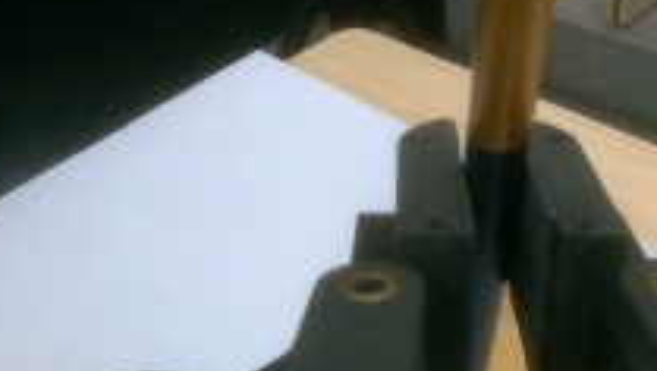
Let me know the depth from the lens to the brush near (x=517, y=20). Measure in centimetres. 7.7 centimetres
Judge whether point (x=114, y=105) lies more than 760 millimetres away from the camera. Yep
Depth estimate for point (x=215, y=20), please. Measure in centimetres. 126.9 centimetres
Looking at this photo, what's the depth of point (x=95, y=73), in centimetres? 112.3 centimetres
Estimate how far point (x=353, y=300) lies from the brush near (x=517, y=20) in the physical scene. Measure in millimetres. 37 millimetres
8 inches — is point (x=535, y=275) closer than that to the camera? Yep
